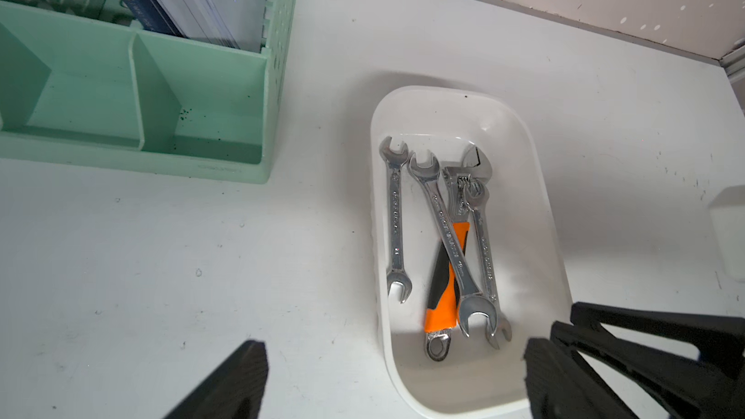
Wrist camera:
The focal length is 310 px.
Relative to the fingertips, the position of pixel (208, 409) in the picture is lower.
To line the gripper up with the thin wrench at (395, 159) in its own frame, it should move 2mm left and 44mm down.
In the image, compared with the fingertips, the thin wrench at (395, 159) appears higher.
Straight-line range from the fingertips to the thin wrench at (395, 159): 243mm.
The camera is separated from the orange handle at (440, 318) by 277mm.
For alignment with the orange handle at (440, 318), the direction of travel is right.
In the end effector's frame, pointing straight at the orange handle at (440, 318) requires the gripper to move down.
